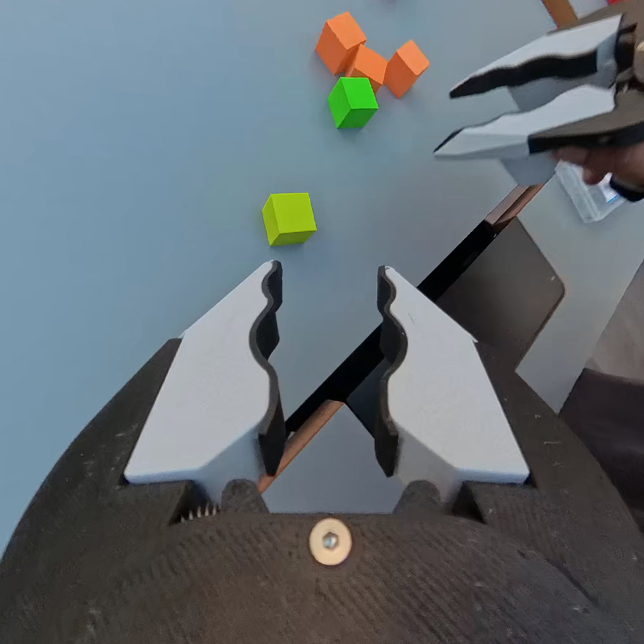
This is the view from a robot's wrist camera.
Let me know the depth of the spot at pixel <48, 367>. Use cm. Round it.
~18 centimetres
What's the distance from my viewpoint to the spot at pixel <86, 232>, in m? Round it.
~0.20 metres
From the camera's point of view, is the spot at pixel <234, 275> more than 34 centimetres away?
No
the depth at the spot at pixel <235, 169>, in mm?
~234 millimetres
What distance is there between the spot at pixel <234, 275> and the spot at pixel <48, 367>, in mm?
~106 millimetres
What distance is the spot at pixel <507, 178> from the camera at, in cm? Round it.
~34 centimetres
